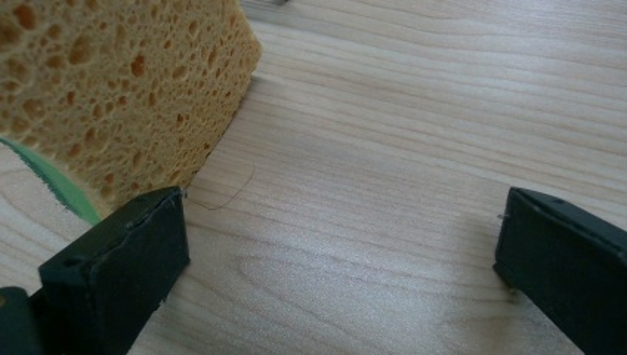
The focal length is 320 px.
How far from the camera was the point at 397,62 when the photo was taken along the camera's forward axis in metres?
0.130

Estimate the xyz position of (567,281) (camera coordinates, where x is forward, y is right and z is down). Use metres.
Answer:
(0.065, 0.052, 0.021)

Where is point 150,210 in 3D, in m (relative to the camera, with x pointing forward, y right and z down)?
(0.069, -0.035, 0.007)

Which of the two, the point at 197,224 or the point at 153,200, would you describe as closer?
the point at 153,200

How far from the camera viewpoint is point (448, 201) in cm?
10.3

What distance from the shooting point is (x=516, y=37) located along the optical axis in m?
0.136

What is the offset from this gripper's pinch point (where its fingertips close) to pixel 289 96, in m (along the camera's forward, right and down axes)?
(0.011, -0.018, -0.039)

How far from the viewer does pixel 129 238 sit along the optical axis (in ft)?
0.203

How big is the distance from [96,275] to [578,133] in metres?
0.149

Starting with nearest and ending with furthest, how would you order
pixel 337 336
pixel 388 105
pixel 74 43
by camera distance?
pixel 74 43 < pixel 337 336 < pixel 388 105

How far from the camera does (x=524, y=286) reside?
0.076 m

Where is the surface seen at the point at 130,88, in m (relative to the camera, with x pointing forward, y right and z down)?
(0.067, -0.038, -0.019)

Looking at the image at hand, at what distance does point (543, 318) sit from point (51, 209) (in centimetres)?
15.3

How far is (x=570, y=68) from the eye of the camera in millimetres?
128

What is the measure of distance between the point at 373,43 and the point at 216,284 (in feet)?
0.365

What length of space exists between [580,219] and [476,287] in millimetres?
36

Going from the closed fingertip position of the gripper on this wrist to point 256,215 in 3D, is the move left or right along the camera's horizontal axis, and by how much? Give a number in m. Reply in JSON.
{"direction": "left", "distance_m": 0.027}

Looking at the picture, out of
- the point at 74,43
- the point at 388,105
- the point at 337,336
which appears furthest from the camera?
the point at 388,105

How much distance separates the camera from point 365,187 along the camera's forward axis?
0.106m

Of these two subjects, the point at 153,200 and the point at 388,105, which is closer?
the point at 153,200

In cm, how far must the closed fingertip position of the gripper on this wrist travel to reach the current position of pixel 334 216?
1.2

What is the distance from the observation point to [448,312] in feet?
0.291

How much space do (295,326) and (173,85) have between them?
0.071m

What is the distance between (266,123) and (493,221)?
0.271ft

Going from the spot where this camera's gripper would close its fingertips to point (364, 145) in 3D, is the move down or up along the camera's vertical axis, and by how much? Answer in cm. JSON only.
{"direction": "up", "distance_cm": 2.0}

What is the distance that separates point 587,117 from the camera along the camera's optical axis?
0.117 meters
